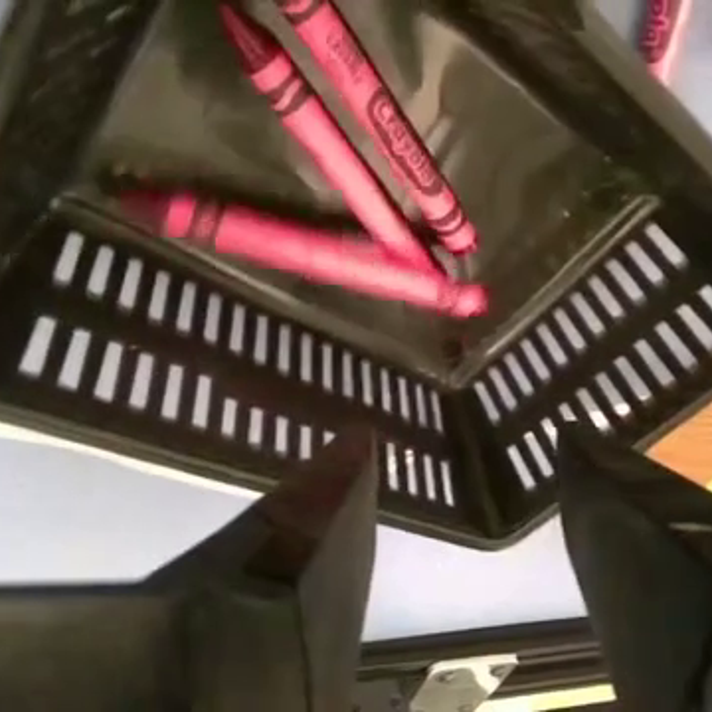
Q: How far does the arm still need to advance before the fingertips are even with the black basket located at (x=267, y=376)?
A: ~2.1 inches.
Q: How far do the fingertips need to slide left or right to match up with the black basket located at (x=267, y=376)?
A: Left: 1.7 inches.
